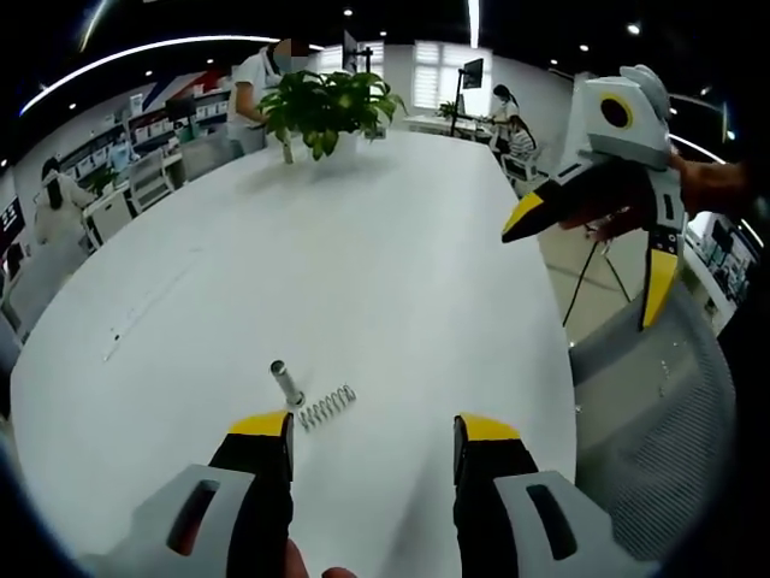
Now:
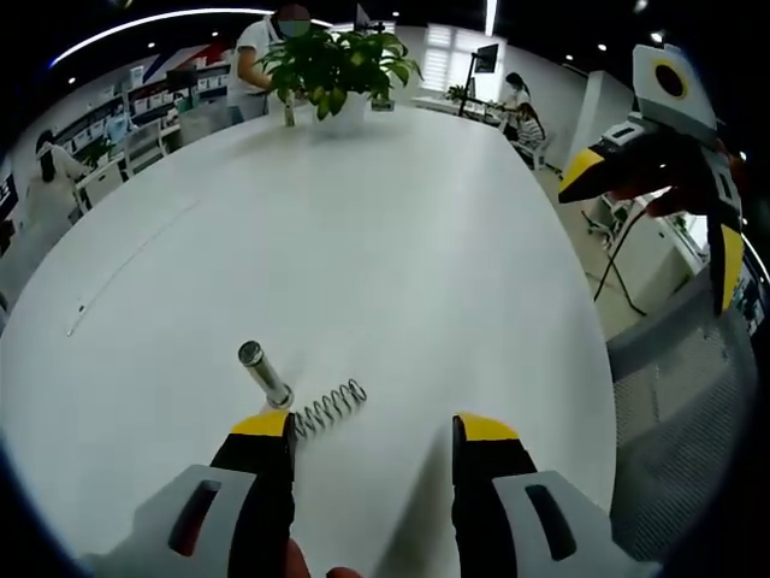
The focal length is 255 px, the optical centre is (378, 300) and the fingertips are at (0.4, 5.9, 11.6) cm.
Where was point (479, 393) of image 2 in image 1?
[465, 394]
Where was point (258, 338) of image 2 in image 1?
[280, 357]
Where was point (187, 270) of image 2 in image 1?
[212, 305]
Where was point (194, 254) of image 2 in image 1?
[217, 292]
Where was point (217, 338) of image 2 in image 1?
[244, 359]
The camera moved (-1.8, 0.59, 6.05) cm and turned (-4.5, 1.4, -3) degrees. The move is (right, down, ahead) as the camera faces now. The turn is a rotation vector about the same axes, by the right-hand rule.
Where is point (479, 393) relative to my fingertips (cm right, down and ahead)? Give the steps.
In image 1: (465, 394)
Lens distortion: too large to triangulate
Estimated depth ≈ 15.2 cm
Right of the camera ≈ 6.7 cm
Down from the camera ≈ 6.1 cm
Offset = (right, down, depth) - fingertips = (6.7, 6.1, 15.2) - (0.4, 5.9, 11.6) = (6.3, 0.2, 3.6) cm
Between the fingers? no
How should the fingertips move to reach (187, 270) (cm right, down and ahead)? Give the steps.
In image 1: (212, 305)
Lens distortion: too large to triangulate
Estimated depth ≈ 20.3 cm
Right of the camera ≈ -19.3 cm
Down from the camera ≈ -3.1 cm
Offset = (right, down, depth) - fingertips = (-19.3, -3.1, 20.3) - (0.4, 5.9, 11.6) = (-19.7, -9.0, 8.7) cm
Between the fingers? no
